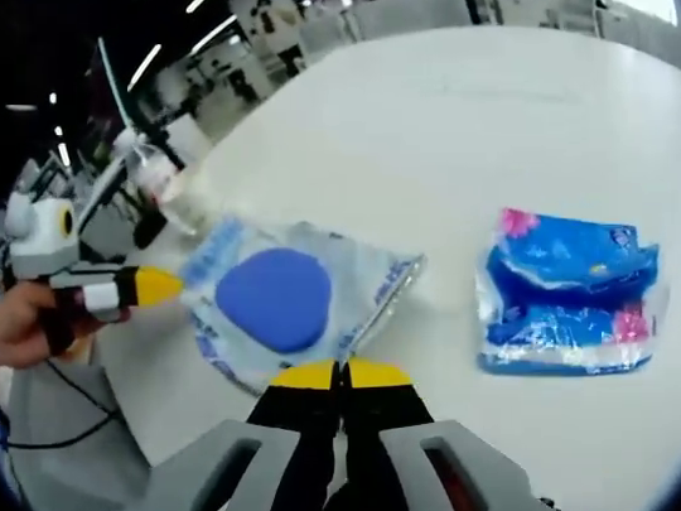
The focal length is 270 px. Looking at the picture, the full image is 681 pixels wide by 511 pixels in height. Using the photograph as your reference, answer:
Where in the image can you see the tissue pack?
[565,298]

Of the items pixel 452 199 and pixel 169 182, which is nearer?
pixel 452 199

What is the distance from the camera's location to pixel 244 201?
1.098 feet

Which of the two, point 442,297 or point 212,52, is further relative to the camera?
point 212,52

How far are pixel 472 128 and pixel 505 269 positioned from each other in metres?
0.20

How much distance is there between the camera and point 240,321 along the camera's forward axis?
17.5 centimetres

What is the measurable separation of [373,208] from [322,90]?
0.43 metres

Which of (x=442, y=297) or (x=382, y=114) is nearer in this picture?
(x=442, y=297)

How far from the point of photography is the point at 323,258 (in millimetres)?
180

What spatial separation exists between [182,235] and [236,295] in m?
0.24

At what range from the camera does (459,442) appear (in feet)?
0.17

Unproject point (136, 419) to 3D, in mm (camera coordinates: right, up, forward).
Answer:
(-220, -187, 187)

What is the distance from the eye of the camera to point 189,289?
8.55 inches

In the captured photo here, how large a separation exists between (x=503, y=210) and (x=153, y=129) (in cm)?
67.9

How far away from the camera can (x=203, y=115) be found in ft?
12.71

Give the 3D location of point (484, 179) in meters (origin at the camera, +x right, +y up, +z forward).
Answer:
(0.127, 0.064, 0.203)

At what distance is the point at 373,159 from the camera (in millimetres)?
277

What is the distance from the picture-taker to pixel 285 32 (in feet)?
7.57
